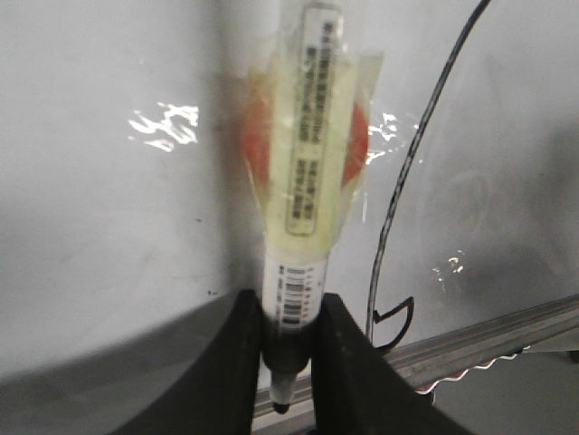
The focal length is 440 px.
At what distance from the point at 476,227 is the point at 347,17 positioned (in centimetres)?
9.3

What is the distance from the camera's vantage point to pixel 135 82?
90 mm

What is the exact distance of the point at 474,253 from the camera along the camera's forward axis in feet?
0.548

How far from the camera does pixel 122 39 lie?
3.38 inches

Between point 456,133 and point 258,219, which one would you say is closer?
point 258,219

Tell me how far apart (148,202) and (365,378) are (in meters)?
0.058

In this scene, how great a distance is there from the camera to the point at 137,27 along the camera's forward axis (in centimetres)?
8.6

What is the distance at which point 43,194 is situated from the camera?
89 mm

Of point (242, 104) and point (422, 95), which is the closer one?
point (242, 104)

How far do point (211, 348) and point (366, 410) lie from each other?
1.26 inches

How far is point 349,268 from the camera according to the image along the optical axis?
0.453 ft

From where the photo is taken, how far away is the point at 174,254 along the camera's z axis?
107 millimetres

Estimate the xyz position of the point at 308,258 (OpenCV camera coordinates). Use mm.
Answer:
(4, 12, 91)

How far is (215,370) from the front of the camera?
0.077m

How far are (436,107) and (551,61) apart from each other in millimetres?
51

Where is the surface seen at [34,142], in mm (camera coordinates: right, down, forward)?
(-48, -11, 85)

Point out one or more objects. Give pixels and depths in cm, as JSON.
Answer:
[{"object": "marker", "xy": [308, 194], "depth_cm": 8.5}]

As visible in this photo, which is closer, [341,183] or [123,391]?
[341,183]
